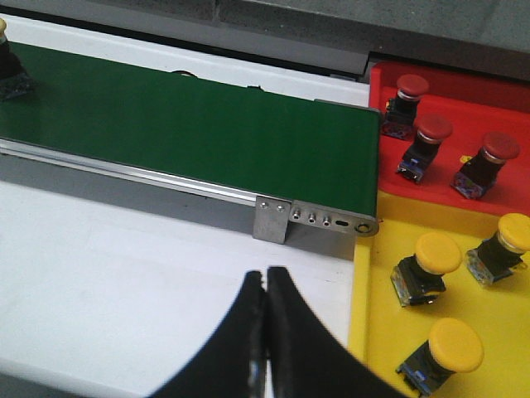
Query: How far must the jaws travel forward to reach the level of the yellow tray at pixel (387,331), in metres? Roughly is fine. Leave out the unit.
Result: 0.20
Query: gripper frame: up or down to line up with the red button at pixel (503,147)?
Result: down
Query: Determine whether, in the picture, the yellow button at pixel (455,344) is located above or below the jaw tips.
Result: Below.
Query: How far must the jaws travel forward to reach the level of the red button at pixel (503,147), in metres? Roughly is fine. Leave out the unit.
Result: 0.31
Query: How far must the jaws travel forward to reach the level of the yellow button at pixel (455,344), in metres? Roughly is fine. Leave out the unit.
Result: 0.13
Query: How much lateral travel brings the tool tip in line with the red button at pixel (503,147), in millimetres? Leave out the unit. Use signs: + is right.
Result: 240
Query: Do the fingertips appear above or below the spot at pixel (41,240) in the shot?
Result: Below.
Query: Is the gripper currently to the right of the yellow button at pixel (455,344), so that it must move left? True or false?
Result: False.
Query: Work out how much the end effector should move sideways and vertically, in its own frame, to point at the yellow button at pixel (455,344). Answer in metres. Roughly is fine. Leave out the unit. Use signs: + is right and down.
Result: 0.13, 0.13
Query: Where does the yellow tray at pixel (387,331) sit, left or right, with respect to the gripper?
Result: right
